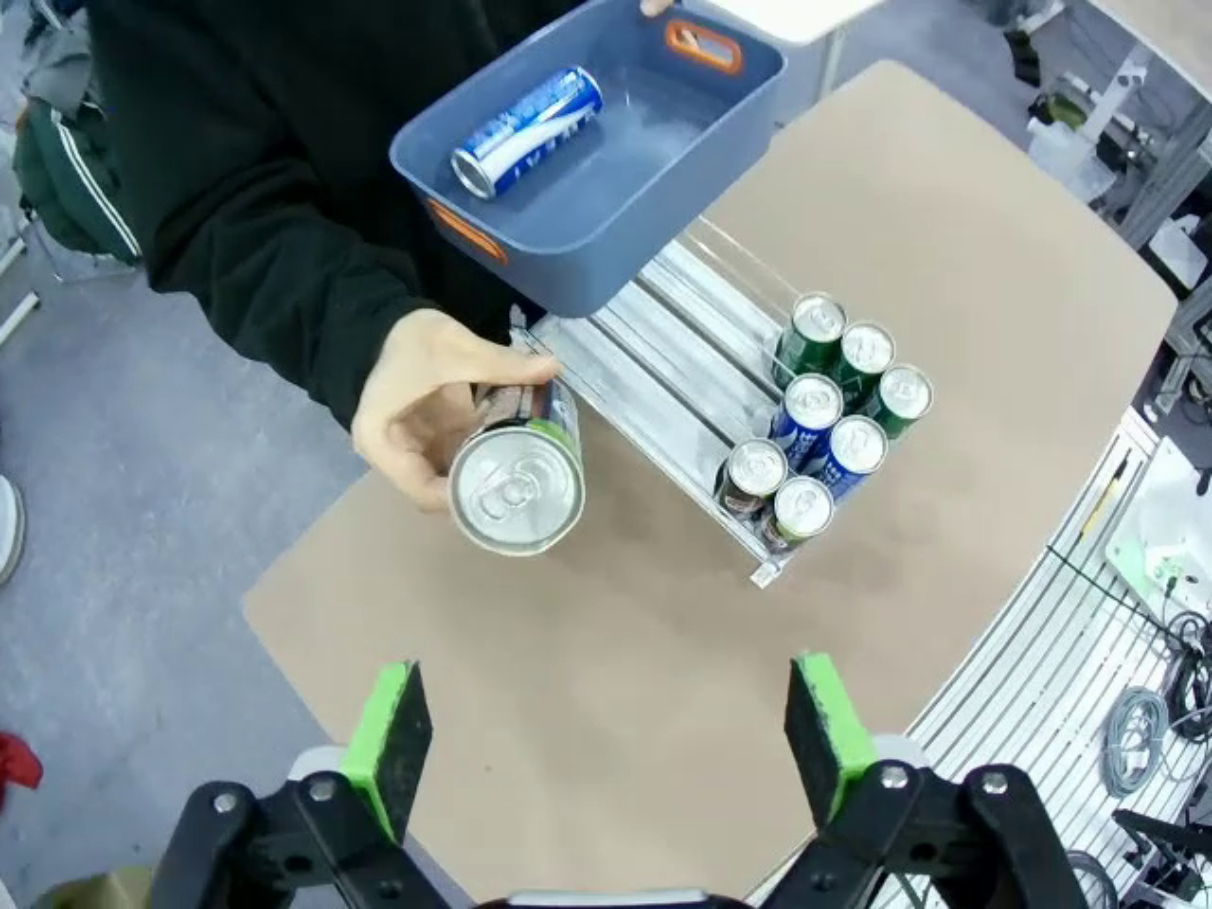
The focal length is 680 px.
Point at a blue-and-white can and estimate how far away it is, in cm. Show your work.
Position in the image: (809, 411)
Edges: (782, 401), (824, 434)
Size in pixels = sqrt((824 - 782)^2 + (434 - 401)^2) = 53 px
True size: about 4.6 cm
Depth = focal length * true size / size in pixels = 680 * 4.6 / 53 = 59.0 cm
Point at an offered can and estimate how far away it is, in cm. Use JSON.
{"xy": [540, 122], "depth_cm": 50.3}
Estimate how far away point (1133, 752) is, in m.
0.684
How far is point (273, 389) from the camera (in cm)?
174.8
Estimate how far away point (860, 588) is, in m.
0.662
